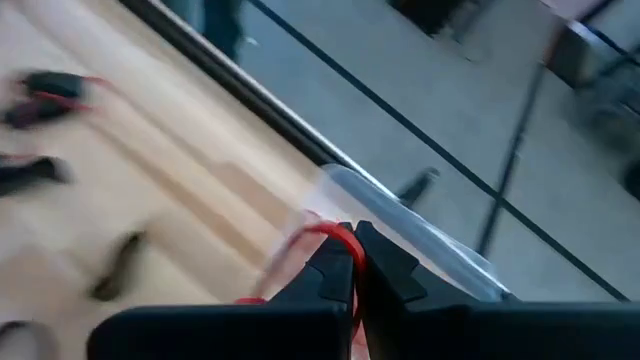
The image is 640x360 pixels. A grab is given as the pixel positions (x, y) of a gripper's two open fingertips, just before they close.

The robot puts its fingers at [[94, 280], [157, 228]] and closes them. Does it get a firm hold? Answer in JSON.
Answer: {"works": false, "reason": "slips"}

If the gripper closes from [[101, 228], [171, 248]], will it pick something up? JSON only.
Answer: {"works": true}

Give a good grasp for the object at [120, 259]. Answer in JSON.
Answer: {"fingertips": [[89, 244], [164, 261]]}

